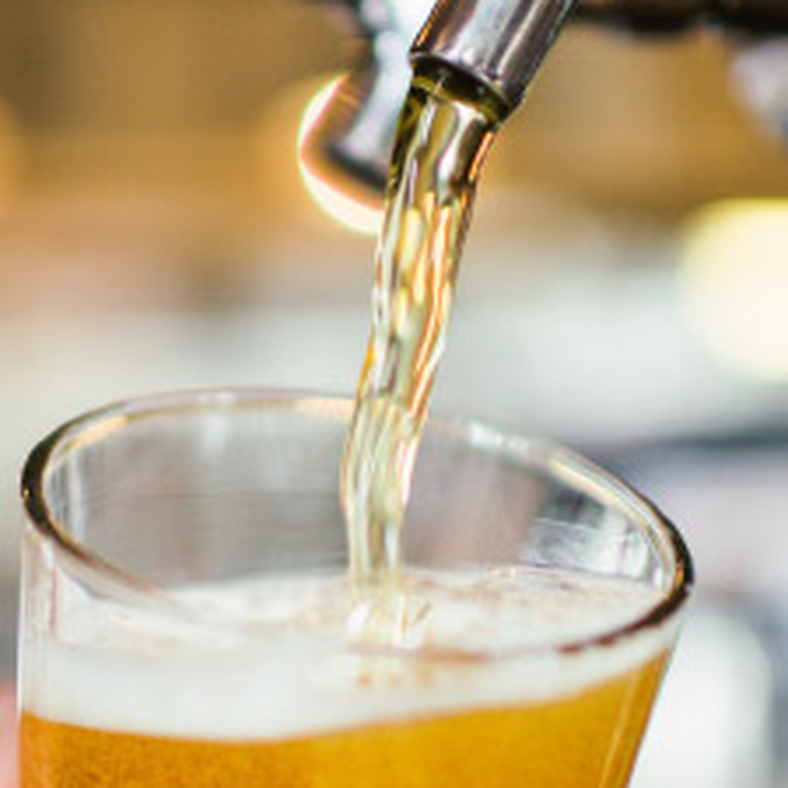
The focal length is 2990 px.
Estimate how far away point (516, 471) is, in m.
0.419
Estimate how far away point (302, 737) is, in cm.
35.6
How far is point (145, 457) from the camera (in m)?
0.426
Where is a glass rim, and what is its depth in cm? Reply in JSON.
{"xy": [344, 408], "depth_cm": 43.5}
